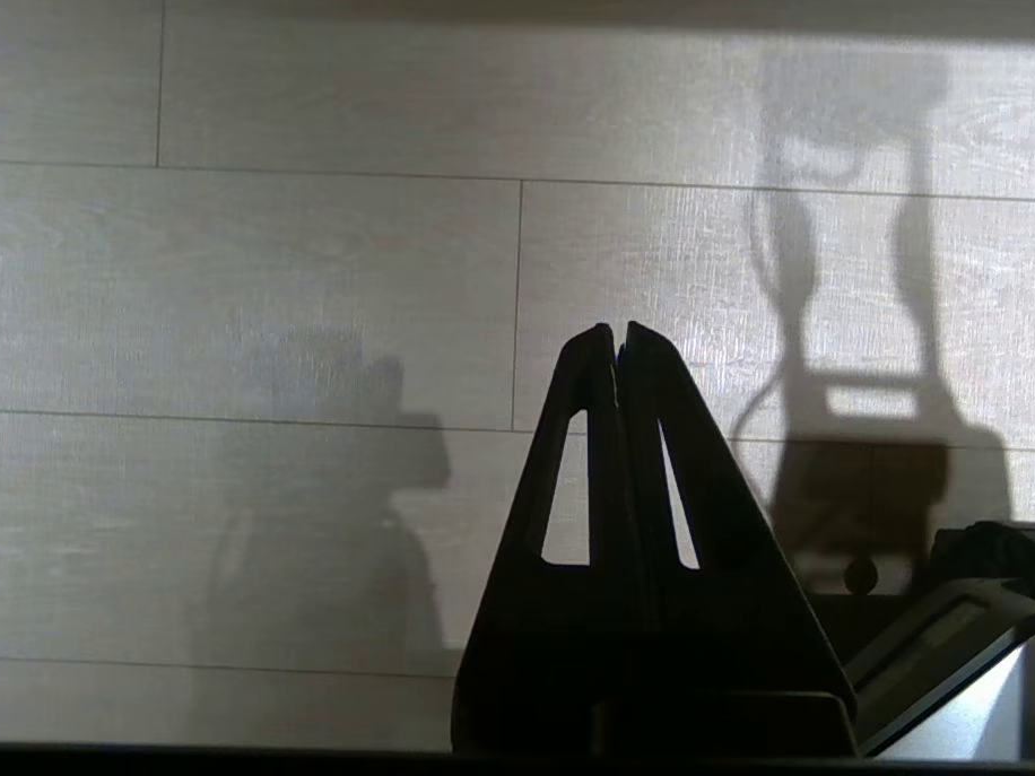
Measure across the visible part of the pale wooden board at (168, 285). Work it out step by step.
Actual size ≈ 19.0 cm
Endpoints: (164, 415), (173, 172)
Apparent size = sqrt((173 - 164)^2 + (415 - 172)^2) = 243 px
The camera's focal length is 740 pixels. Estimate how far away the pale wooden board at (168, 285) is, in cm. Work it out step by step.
Depth = focal length * actual size / apparent size = 740 * 19.0 / 243 = 57.9 cm
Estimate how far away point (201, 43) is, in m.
0.57
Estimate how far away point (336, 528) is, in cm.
57.4
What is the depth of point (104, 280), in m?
0.57
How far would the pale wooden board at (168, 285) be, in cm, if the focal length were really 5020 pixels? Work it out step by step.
Depth = focal length * actual size / apparent size = 5020 * 19.0 / 243 = 392.5 cm
